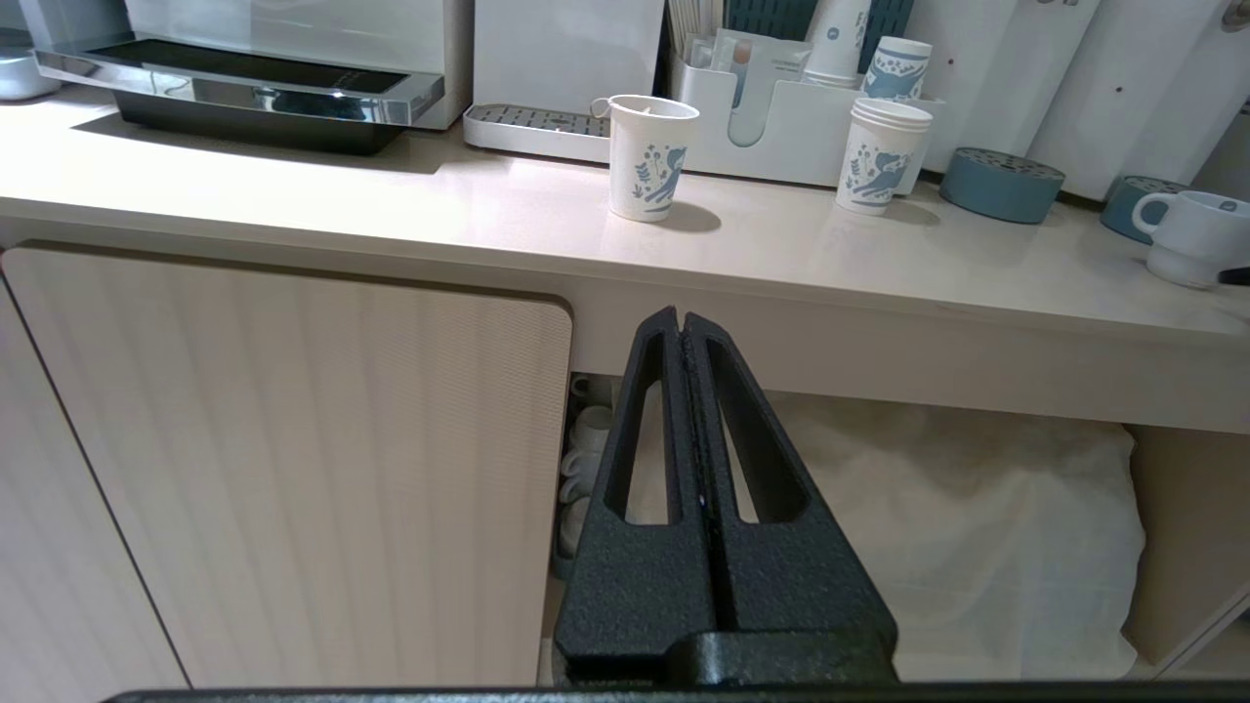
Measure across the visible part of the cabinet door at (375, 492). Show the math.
Real size ≈ 40.2 cm
Opposite edges: (91, 462), (548, 511)
Size in pixels = √((548 − 91)² + (511 − 462)²) = 460 px
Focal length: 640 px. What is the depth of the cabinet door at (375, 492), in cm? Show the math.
Depth = focal length × real size / size in pixels = 640 × 40.2 / 460 = 55.9 cm
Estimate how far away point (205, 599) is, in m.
0.662
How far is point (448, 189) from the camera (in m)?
0.549
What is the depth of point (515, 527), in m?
0.614
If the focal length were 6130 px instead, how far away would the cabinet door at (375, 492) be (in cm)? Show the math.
Depth = focal length × real size / size in pixels = 6130 × 40.2 / 460 = 535.7 cm
